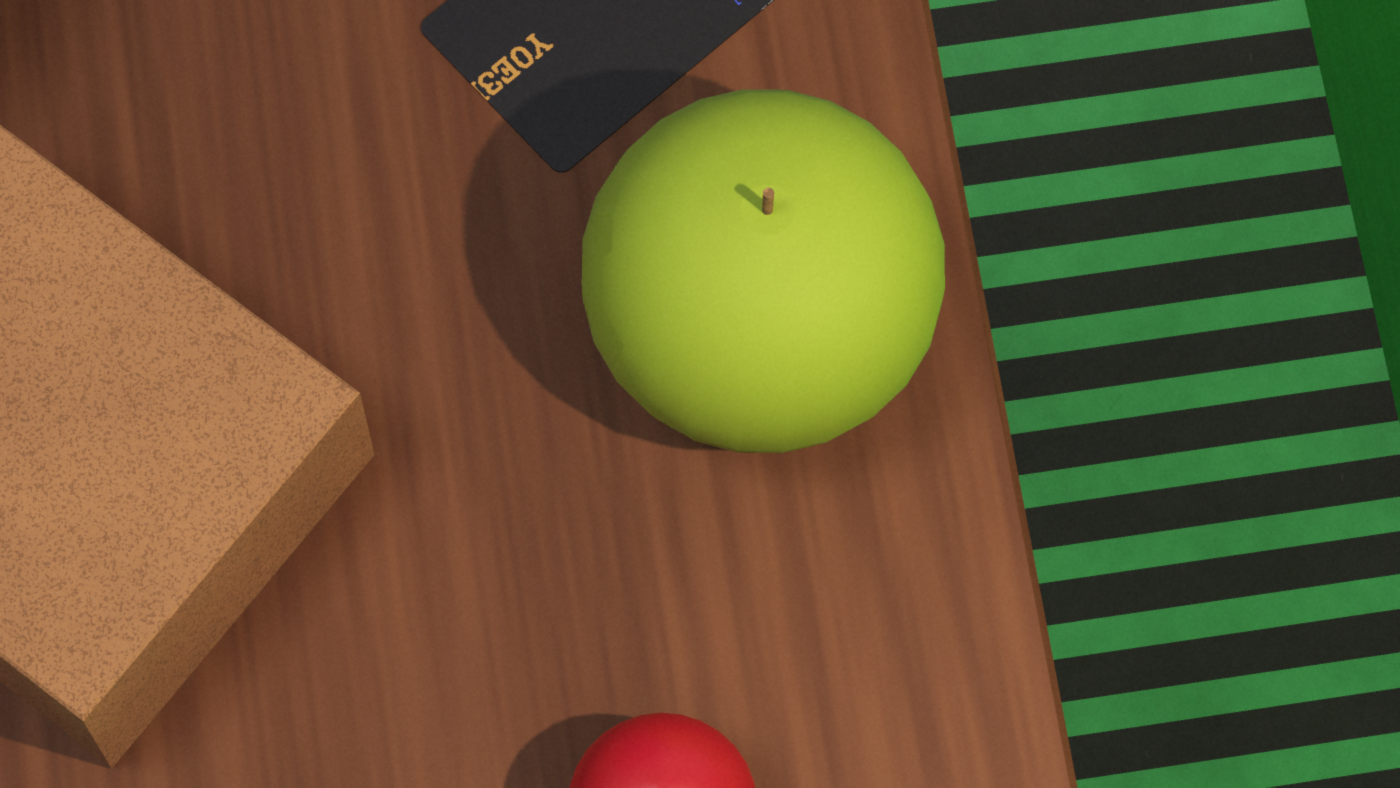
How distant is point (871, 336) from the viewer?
842 millimetres

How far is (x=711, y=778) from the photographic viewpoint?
0.83m

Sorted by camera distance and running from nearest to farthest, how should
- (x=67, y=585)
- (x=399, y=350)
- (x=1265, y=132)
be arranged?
(x=67, y=585) < (x=399, y=350) < (x=1265, y=132)

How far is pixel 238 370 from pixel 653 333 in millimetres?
95

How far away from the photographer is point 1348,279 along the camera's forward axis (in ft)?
5.63

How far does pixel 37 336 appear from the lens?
0.86 meters

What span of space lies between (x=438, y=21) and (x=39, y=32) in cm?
9.9

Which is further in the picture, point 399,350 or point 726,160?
point 399,350

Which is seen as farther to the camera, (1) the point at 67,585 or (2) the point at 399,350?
(2) the point at 399,350

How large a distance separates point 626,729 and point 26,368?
0.16 meters

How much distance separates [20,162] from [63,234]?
21 millimetres

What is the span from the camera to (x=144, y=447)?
849mm

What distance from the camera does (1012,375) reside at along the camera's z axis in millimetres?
1698

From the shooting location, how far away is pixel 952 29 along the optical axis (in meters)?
1.75

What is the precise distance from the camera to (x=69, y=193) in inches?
34.19

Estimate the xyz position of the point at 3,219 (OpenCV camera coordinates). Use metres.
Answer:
(-0.160, -0.040, 0.866)

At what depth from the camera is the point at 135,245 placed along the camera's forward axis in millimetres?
865

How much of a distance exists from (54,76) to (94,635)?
0.16 m

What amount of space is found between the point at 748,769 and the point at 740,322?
10.1 centimetres

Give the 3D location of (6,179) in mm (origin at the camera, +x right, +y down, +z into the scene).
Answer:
(-160, -49, 869)

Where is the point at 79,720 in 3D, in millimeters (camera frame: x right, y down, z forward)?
(-137, 72, 833)

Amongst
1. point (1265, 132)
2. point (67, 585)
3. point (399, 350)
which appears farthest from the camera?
point (1265, 132)

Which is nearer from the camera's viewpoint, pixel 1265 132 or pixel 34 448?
pixel 34 448
